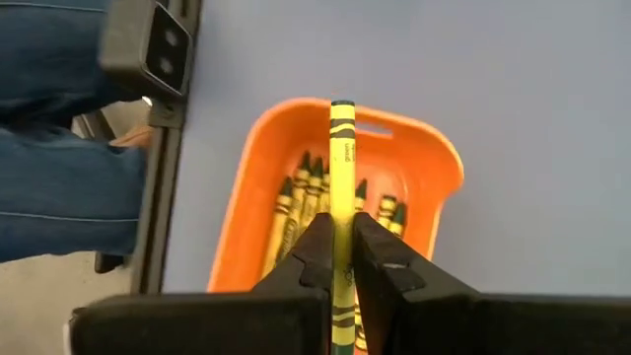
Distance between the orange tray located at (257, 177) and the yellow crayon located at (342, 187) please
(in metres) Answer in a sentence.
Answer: The orange tray located at (257, 177) and the yellow crayon located at (342, 187) sit about 0.081m from each other.
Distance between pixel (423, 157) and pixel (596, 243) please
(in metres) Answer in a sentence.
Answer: Pixel (423, 157) and pixel (596, 243) sit about 0.131m from each other.
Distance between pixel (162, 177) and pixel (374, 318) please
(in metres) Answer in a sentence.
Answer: Pixel (162, 177) and pixel (374, 318) sit about 0.185m from each other.
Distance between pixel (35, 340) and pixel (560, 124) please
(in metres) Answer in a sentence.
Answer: Pixel (35, 340) and pixel (560, 124) sit about 1.260m from each other.
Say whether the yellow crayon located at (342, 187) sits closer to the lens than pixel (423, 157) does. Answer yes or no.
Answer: yes
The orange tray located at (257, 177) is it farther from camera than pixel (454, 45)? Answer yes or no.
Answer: no
